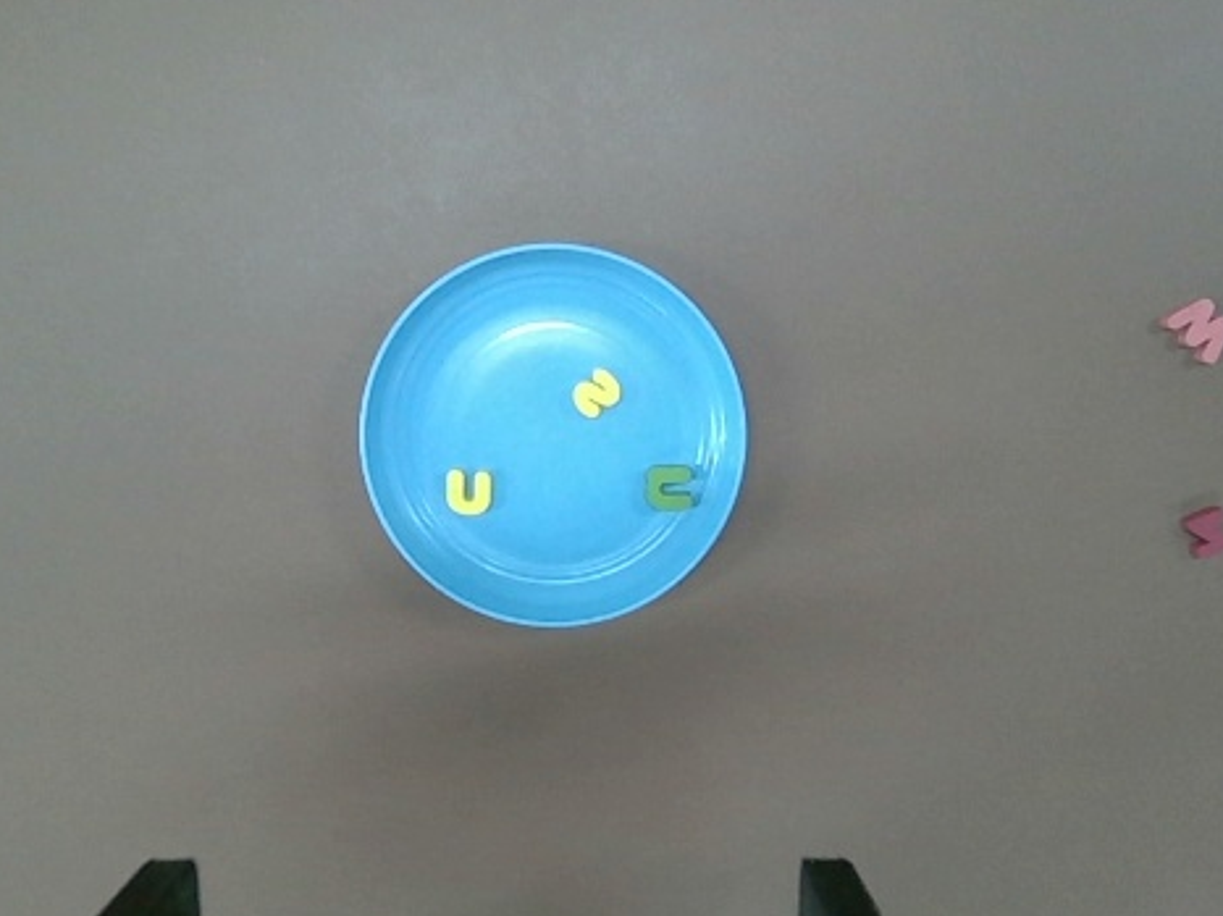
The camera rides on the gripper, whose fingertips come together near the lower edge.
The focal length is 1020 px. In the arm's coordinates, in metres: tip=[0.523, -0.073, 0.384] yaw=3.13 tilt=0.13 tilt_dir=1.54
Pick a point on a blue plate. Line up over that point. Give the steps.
Blue plate: pixel (552, 434)
Where the gripper would land: (548, 460)
Gap right in the image ≈ 0.002 m
Gap up in the image ≈ 0.014 m
Image right, in the arm's axes = (cos(yaw), sin(yaw)) = (cos(3.13), sin(3.13)) = (-1.000, 0.012)
Image up, in the arm's axes = (-sin(yaw), cos(yaw)) = (-0.012, -1.000)
Move = gap right × image right + gap up × image up = 0.002 × (-1.000, 0.012) + 0.014 × (-0.012, -1.000) = (-0.002, -0.014) m
Target = tip + move = (0.523, -0.073) + (-0.002, -0.014) = (0.521, -0.087) m
Length of the move = √((-0.002)² + (-0.014)²) = 0.014 m
Lined up to begin with (within 0.02 m)? 0.014 < 0.02, so yes
